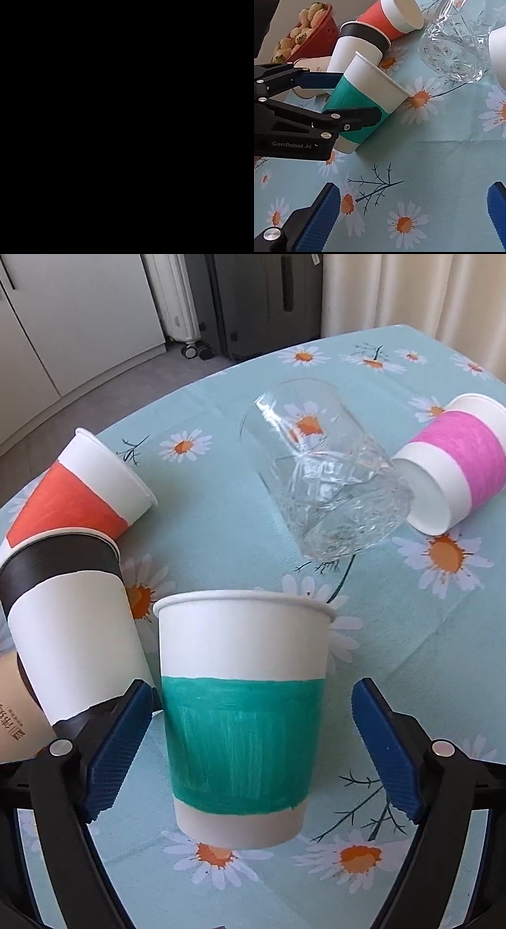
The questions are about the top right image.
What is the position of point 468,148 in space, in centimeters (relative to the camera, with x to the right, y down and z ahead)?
(7.3, 1.9, 19.1)

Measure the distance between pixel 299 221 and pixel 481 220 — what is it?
5.04 inches

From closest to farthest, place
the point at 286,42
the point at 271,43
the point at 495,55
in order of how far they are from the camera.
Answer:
1. the point at 495,55
2. the point at 286,42
3. the point at 271,43

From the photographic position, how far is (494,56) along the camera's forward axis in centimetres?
16.0

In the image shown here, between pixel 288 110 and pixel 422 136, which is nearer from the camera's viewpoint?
pixel 288 110

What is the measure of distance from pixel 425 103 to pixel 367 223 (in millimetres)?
135

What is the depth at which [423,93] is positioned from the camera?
0.26 meters

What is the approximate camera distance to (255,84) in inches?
7.55

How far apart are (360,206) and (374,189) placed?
0.02 metres

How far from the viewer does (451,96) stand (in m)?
0.23

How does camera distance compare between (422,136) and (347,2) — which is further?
(347,2)

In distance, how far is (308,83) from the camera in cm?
25.2

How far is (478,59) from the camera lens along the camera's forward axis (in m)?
0.19

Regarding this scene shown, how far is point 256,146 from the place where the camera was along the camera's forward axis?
15.0 cm

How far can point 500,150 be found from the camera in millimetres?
171

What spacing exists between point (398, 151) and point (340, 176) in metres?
0.08

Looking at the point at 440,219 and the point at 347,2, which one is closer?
the point at 440,219

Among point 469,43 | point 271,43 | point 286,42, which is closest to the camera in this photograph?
point 469,43

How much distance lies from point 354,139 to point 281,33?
70.9 centimetres

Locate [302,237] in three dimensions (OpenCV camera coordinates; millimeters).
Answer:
(-29, 40, 79)

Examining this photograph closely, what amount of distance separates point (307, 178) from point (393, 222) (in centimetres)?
15.7

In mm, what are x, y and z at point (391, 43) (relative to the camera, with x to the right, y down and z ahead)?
(16, -127, 354)

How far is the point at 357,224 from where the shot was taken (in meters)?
0.22
